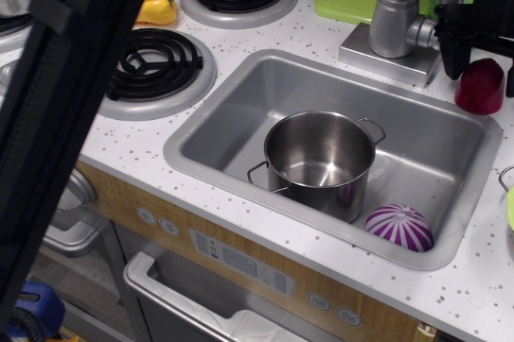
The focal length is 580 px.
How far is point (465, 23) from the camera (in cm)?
47.8
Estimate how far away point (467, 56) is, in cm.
52.8
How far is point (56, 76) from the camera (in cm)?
16.6
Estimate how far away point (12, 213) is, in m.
0.18
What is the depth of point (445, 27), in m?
0.50
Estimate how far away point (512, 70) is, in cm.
47.4
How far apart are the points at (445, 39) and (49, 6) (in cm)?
39.2
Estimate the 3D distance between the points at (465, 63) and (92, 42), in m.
0.43
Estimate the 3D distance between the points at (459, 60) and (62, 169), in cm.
41.4
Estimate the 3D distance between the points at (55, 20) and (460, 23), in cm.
39.9
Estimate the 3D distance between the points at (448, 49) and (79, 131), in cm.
39.2
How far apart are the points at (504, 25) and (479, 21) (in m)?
0.02
